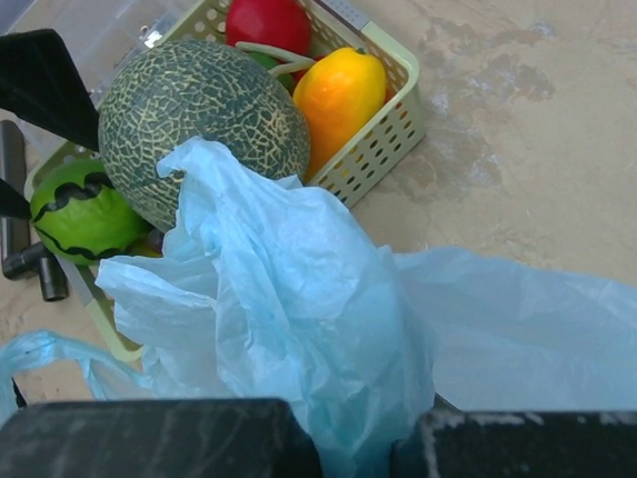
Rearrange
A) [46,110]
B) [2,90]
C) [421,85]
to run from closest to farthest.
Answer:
1. [2,90]
2. [46,110]
3. [421,85]

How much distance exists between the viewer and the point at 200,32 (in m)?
0.434

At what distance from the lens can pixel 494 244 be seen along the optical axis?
0.351 meters

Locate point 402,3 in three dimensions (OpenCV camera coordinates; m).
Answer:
(0.078, -0.217, 0.442)

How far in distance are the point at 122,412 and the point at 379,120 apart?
0.306 metres

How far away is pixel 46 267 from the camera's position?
1.609 feet

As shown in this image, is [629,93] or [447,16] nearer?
[629,93]

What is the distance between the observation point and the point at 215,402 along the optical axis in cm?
3.4

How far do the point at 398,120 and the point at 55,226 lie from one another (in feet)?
0.820

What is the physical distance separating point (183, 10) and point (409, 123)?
0.321m

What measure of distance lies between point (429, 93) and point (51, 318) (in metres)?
0.420

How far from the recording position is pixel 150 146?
9.73 inches

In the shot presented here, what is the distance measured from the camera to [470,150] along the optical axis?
37.9 cm

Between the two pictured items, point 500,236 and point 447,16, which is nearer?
point 500,236

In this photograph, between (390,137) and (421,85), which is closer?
(390,137)

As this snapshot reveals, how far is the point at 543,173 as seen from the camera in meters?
0.351

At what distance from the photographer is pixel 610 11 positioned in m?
0.365

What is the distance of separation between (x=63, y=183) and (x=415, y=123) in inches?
10.01

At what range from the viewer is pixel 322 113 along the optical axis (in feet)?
1.059

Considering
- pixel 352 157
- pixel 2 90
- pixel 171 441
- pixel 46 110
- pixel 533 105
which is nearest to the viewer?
pixel 171 441

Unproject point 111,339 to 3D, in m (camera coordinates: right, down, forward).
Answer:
(-0.147, 0.072, 0.357)

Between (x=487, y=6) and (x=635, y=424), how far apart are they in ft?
1.481

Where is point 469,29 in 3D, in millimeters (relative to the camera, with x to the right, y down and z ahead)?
(131, -181, 409)
